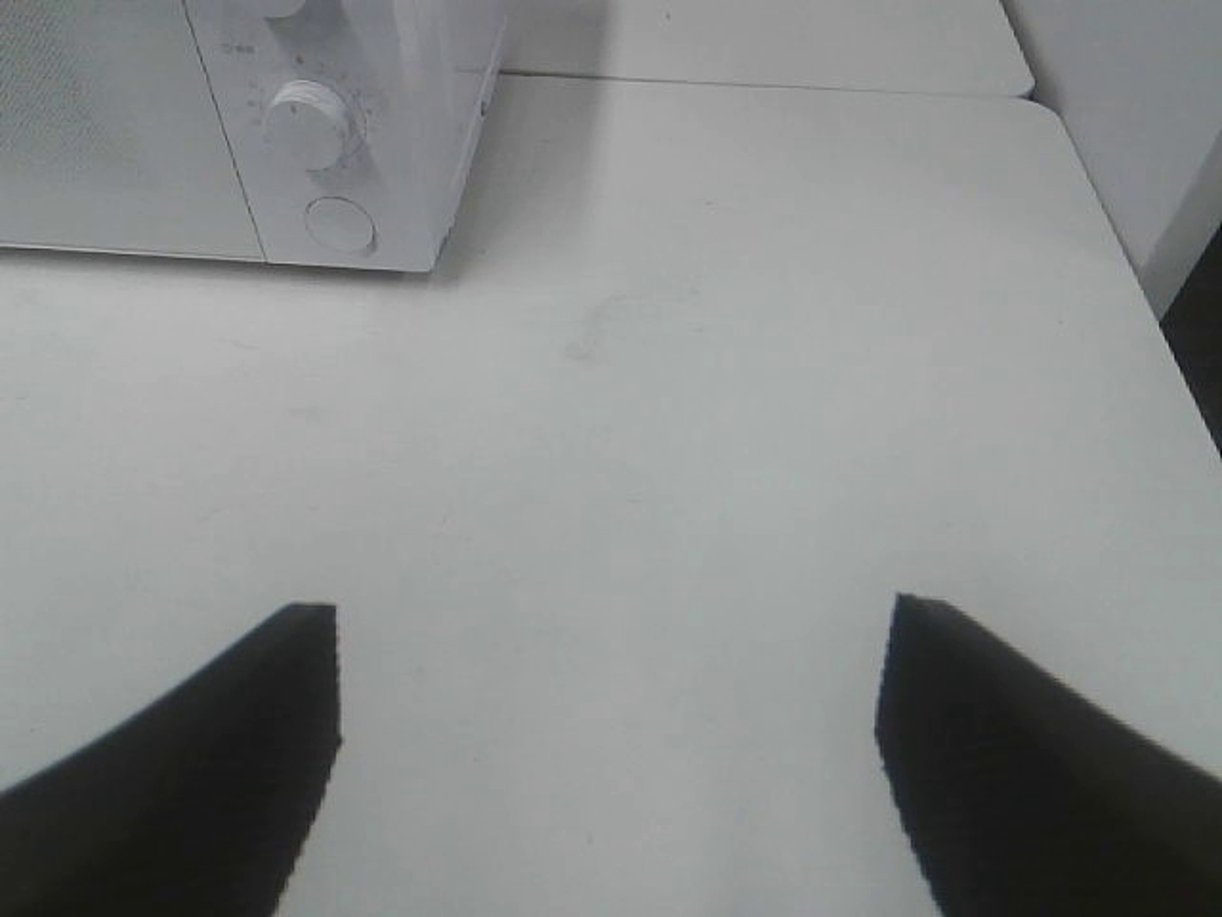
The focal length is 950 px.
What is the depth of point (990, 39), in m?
0.746
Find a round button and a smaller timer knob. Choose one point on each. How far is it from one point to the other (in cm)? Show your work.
Round button: pixel (337, 220), depth ≈ 49.8 cm
Smaller timer knob: pixel (312, 125), depth ≈ 43.9 cm
Gap across the image ≈ 3.2 cm
Depth gap = 49.8 - 43.9 = 5.9 cm
Total distance = √(gap across the image² + depth gap²) = √(3.2² + 5.9²) = 6.7 cm
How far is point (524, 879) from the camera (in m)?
0.329
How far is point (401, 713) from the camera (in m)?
0.369
